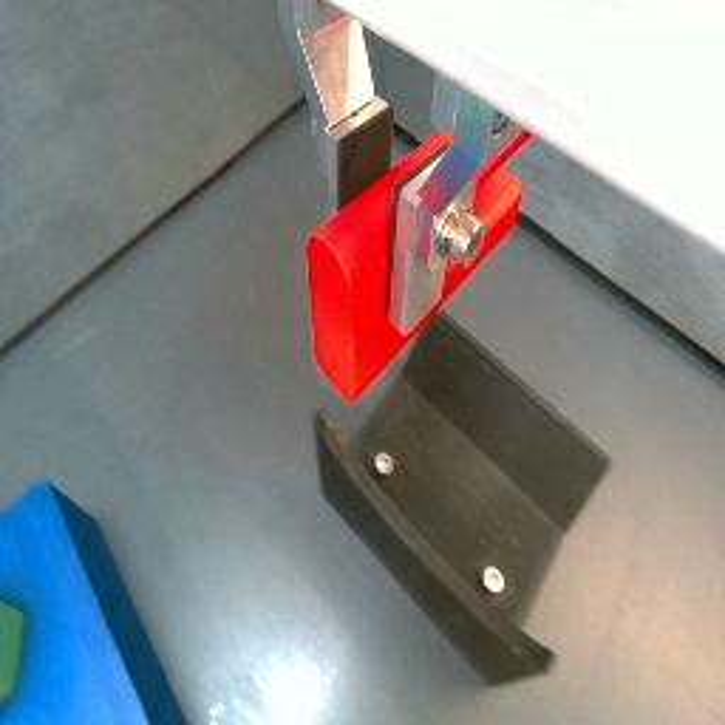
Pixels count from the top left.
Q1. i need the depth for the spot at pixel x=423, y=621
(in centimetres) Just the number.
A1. 23.7

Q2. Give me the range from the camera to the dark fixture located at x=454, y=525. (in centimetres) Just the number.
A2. 25.1

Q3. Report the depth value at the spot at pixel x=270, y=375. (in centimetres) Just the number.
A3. 29.6

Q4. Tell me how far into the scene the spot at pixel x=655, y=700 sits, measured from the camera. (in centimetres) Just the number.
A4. 22.3

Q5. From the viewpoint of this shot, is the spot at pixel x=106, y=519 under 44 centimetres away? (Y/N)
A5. Y

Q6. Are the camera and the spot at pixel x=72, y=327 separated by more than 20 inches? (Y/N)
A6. N

